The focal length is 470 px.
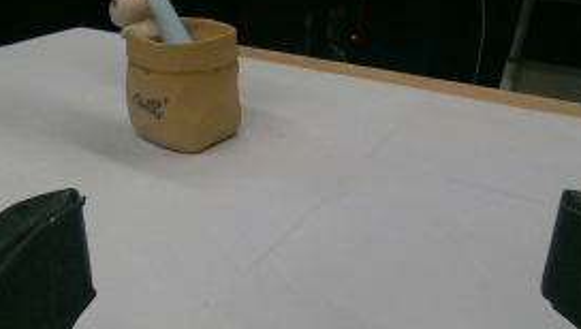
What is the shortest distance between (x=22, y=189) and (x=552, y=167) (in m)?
0.335

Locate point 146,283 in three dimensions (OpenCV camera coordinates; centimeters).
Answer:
(-6.6, 5.4, 20.8)

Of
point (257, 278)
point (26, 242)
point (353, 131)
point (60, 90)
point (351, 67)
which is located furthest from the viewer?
point (351, 67)

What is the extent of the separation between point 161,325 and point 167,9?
0.711 feet

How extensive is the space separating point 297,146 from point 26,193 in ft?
0.581

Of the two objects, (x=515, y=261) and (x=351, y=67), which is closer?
(x=515, y=261)

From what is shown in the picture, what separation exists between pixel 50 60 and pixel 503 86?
145.2 cm

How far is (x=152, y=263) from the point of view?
0.219m

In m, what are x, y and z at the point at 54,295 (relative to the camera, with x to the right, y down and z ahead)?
(-0.039, 0.022, 0.074)

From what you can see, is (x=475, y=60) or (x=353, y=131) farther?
(x=475, y=60)

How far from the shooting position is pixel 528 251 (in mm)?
230

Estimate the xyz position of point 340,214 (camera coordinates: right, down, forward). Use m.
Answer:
(0.028, 0.028, 0.257)

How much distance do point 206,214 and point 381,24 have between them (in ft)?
5.561

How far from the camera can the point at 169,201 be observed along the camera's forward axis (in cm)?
26.7

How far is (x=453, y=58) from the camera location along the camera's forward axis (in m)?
1.654

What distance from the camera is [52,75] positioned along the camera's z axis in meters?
0.475

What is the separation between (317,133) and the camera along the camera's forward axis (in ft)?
1.151

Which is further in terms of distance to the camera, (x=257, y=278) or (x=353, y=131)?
(x=353, y=131)

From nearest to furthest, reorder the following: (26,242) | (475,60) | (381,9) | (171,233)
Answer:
(26,242) → (171,233) → (475,60) → (381,9)

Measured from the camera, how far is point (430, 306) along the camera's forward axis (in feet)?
0.648

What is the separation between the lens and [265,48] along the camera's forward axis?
1523 millimetres

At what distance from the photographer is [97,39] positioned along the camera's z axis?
0.610 metres

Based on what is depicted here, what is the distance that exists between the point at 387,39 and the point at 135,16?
1.619 m
